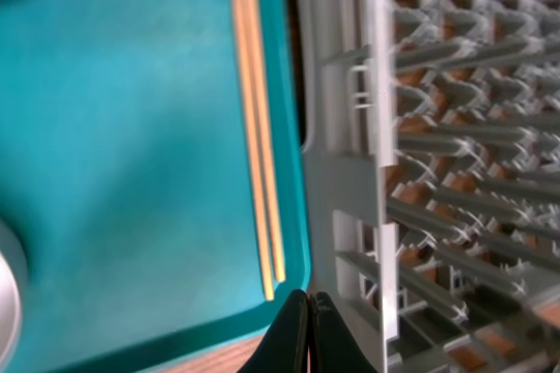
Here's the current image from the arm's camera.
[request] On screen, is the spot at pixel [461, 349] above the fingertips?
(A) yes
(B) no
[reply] B
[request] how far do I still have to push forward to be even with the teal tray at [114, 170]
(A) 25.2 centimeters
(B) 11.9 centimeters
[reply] B
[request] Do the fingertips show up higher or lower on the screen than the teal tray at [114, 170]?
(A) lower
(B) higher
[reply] A
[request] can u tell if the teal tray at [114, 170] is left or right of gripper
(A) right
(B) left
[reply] B
